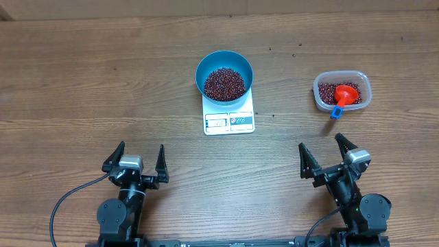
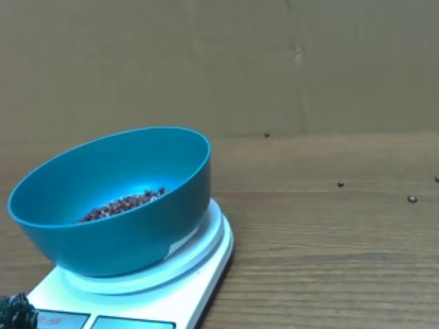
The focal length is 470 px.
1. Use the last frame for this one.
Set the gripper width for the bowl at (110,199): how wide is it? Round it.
The width of the bowl at (110,199) is 14 cm.
